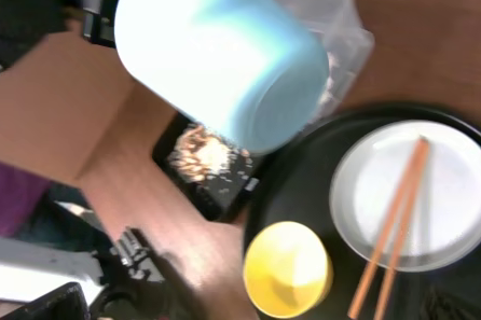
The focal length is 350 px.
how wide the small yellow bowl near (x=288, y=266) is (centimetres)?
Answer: 11.7 centimetres
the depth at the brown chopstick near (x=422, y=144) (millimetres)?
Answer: 439 millimetres
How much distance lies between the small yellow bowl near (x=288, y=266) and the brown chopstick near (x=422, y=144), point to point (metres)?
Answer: 0.240 metres
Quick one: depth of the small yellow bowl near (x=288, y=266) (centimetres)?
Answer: 49.4 centimetres
